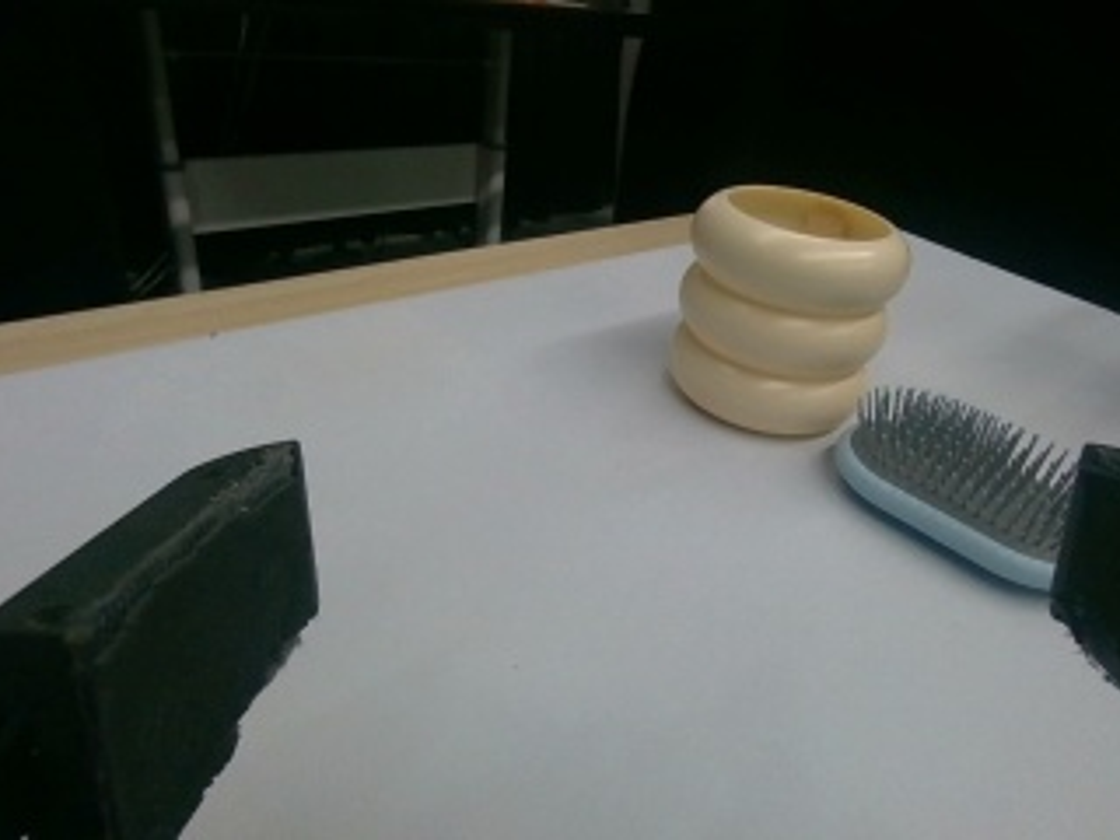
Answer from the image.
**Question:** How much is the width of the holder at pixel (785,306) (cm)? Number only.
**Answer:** 9.6

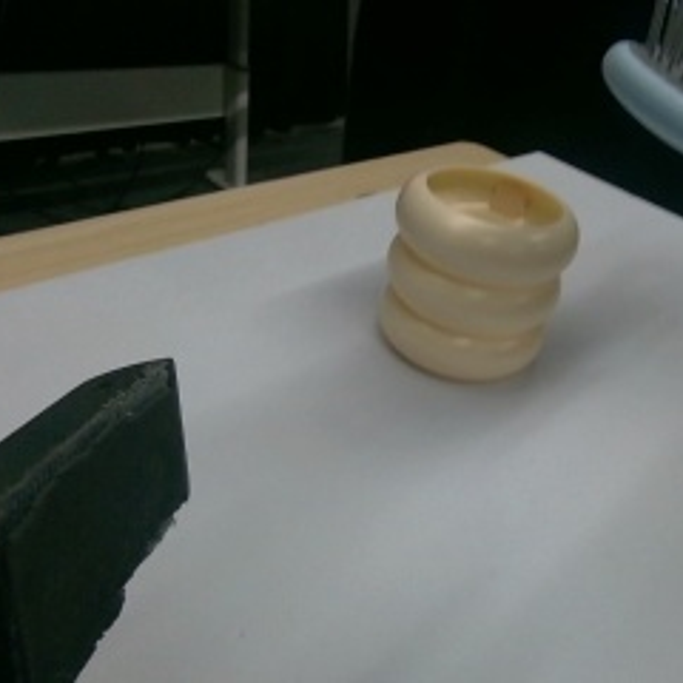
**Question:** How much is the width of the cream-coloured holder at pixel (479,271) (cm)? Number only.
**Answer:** 9.6

